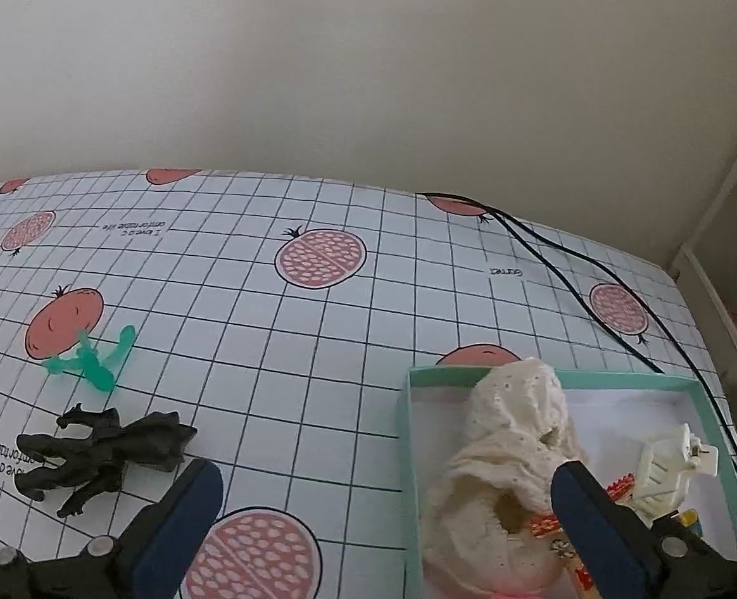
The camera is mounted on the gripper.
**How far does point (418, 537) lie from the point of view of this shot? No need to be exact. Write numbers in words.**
thirteen centimetres

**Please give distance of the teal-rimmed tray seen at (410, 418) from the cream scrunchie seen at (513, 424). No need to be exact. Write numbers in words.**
five centimetres

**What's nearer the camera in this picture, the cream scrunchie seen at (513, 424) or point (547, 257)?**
the cream scrunchie seen at (513, 424)

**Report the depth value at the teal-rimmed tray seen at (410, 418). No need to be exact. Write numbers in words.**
sixteen centimetres

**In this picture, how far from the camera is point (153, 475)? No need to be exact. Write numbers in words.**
sixteen centimetres

